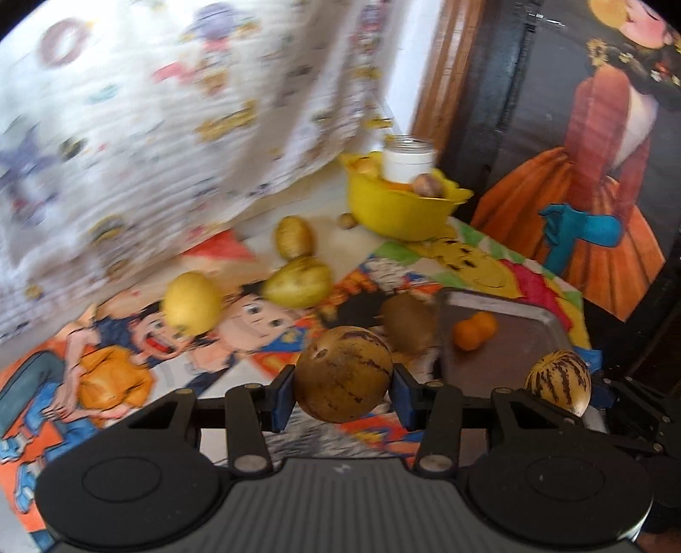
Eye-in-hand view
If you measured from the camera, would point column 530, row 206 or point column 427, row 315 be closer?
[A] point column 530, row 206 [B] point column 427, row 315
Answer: [B] point column 427, row 315
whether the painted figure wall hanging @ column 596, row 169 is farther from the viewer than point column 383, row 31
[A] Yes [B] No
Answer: [A] Yes
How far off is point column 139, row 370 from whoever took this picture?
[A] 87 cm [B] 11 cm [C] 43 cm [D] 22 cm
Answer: [D] 22 cm
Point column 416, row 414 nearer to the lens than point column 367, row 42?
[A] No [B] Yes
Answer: [B] Yes
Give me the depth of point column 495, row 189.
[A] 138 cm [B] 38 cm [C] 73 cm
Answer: [C] 73 cm
